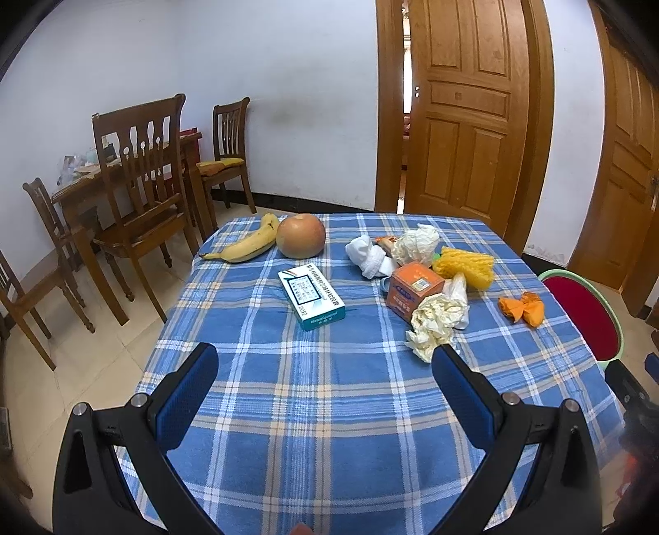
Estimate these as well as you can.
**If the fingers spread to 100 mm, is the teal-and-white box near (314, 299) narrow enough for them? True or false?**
True

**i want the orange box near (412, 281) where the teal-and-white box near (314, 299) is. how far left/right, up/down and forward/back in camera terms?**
102 mm to the left, 21 mm down, 24 mm forward

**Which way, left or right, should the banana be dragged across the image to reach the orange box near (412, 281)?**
Right

